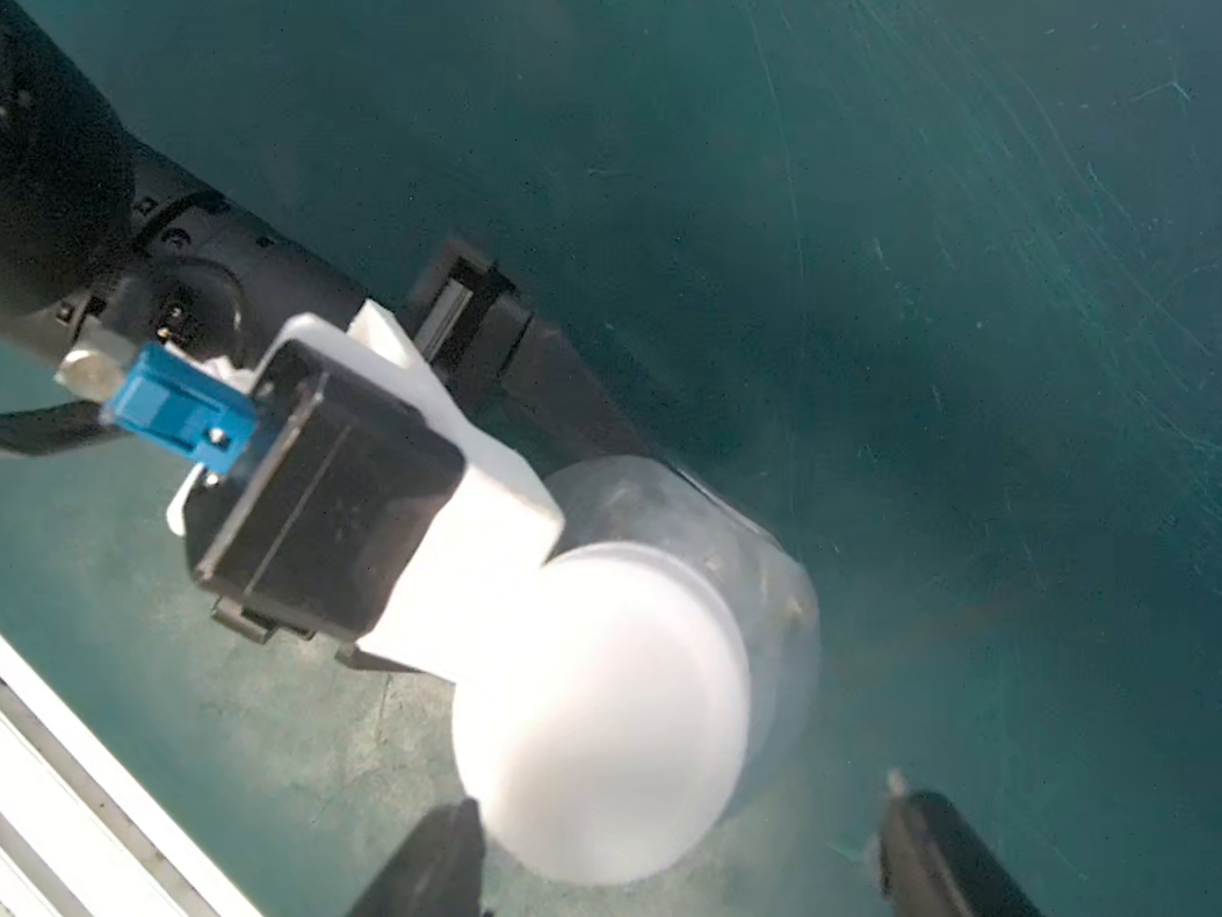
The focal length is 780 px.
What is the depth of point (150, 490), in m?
0.281
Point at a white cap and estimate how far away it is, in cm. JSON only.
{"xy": [602, 714], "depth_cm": 10.7}
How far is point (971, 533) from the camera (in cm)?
26.6
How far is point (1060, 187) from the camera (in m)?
0.276
